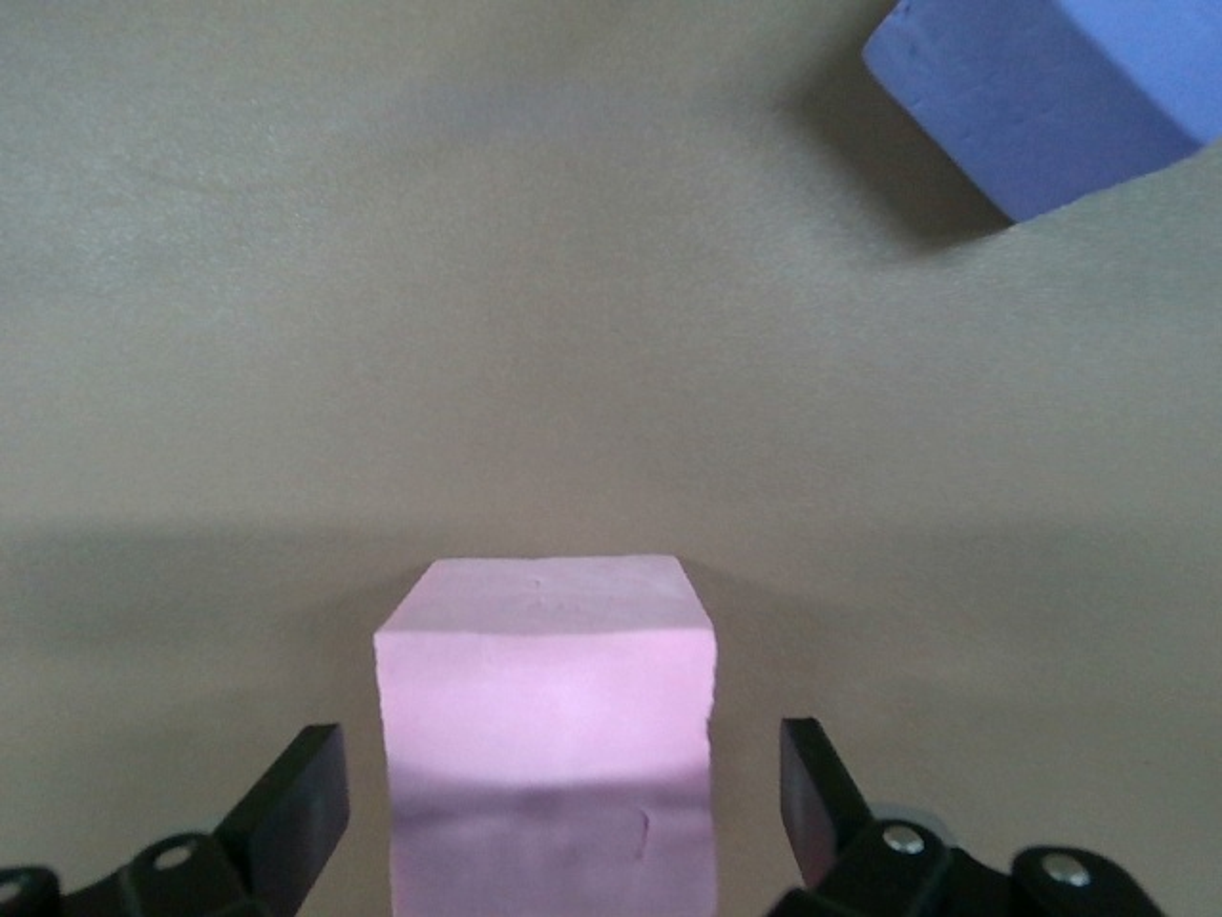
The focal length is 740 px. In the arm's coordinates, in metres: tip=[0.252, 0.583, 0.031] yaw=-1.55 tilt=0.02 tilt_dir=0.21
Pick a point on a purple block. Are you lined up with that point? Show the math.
Purple block: at (1041, 94)
Going straight down, the gripper lands at: (567, 730)
Error right in the image ≈ 0.096 m
Error up in the image ≈ 0.132 m
Image right, in the arm's axes = (cos(yaw), sin(yaw)) = (cos(-1.55), sin(-1.55)) = (0.021, -1.000)
Image up, in the arm's axes = (-sin(yaw), cos(yaw)) = (1.000, 0.021)
Move = error right × image right + error up × image up = 0.096 × (0.021, -1.000) + 0.132 × (1.000, 0.021) = (0.134, -0.093) m
New position = tip + move = (0.252, 0.583) + (0.134, -0.093) = (0.386, 0.490) m
Distance to move = √(0.134² + (-0.093)²) = 0.163 m
Lined up (within 0.02 m)? 0.163 ≥ 0.02, so no
